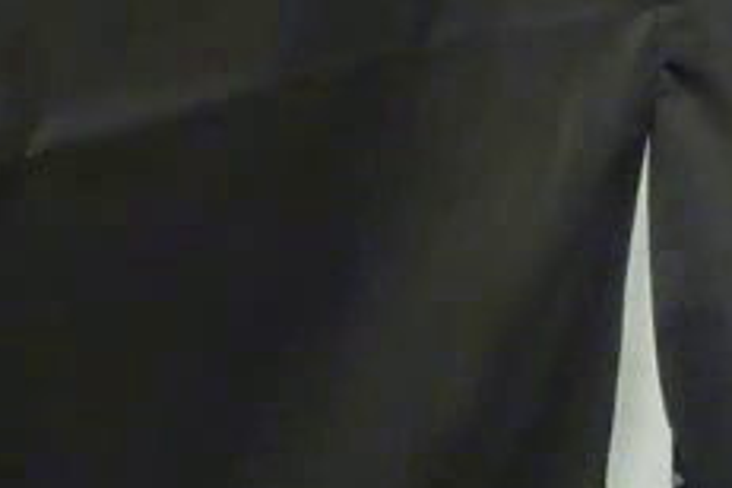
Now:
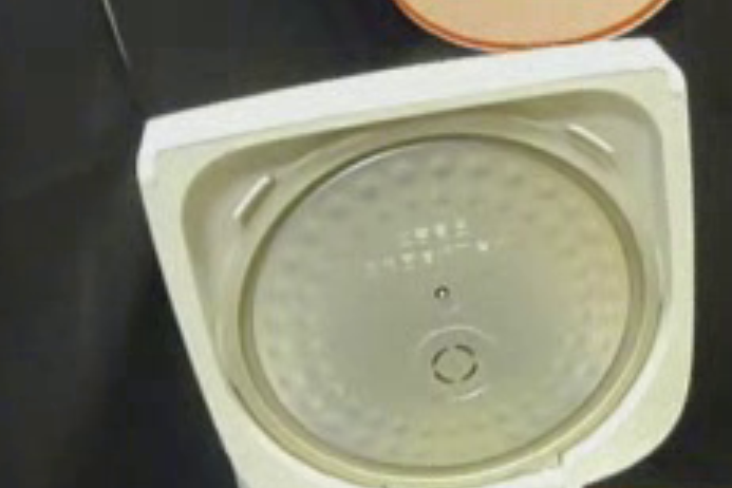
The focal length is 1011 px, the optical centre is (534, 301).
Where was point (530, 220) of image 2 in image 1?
out of view
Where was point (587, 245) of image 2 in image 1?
out of view
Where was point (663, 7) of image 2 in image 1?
out of view
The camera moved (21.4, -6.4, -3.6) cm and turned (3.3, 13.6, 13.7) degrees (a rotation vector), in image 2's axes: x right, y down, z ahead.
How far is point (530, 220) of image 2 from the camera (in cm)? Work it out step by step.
In image 1: out of view, so can't triangulate
Estimated depth ≈ 44.5 cm
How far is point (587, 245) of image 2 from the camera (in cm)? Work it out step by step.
In image 1: out of view, so can't triangulate
Estimated depth ≈ 45.6 cm
